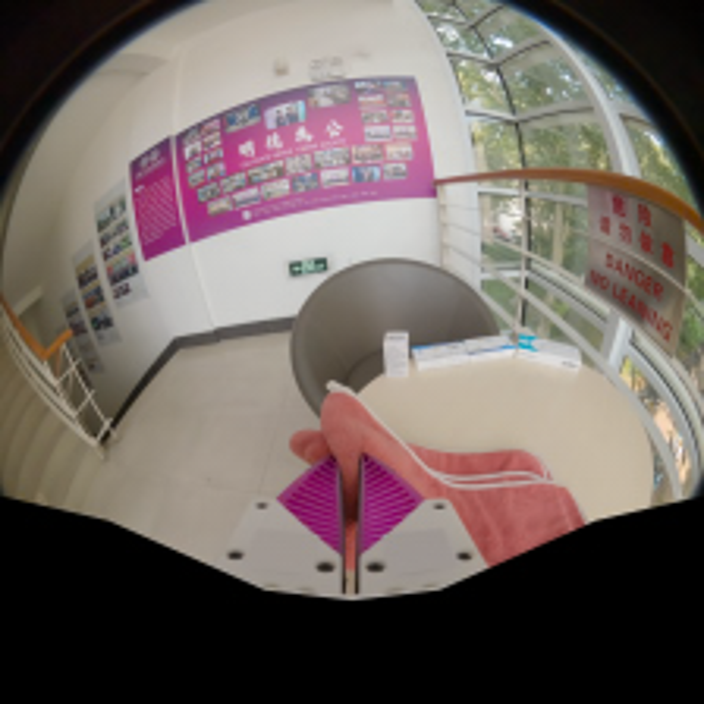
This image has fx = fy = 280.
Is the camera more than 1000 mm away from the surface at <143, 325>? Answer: yes
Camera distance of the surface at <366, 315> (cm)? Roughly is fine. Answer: roughly 112 cm
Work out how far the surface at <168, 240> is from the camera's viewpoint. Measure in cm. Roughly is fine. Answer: roughly 205 cm
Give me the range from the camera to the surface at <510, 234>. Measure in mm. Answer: roughly 2107 mm
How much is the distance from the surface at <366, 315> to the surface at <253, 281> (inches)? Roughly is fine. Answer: roughly 64 in
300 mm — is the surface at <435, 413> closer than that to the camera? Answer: no
